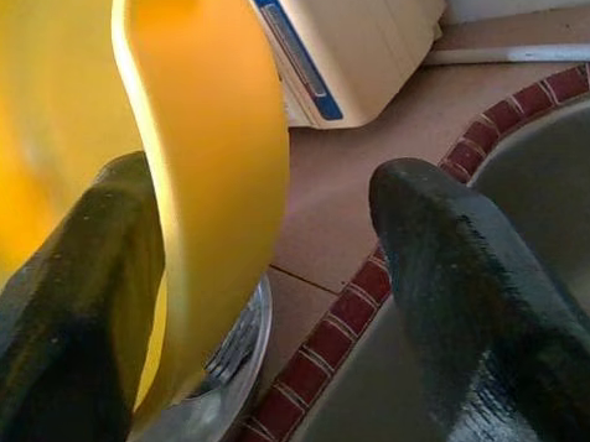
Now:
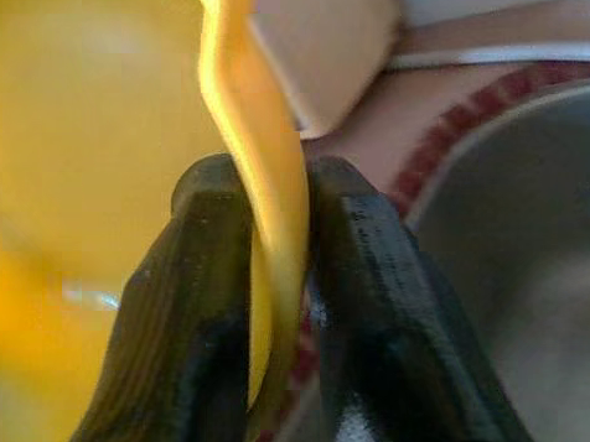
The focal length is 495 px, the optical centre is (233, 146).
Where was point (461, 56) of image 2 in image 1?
[509, 54]
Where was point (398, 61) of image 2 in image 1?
[440, 57]
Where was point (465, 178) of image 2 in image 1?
[506, 178]
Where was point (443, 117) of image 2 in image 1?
[486, 115]
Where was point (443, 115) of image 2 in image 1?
[486, 113]
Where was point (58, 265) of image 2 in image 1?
hidden
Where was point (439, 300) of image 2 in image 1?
on the gripper
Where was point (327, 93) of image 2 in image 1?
[370, 84]
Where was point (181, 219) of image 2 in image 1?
on the gripper
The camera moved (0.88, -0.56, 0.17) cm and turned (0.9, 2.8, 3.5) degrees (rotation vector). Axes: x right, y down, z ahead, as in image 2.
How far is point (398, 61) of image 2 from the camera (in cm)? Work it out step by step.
Same point in image 1: (440, 57)
Lens distortion: small
Without the rotation = (440, 57) rotated by (-0.9, -2.8, -3.5) degrees = (406, 55)
Shift in x = 406 − 398 = 8 px, too small to triangulate
Depth ≈ 36.9 cm
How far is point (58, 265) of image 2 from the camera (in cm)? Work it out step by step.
Same point in image 1: hidden, so can't triangulate
Depth ≈ 14.1 cm
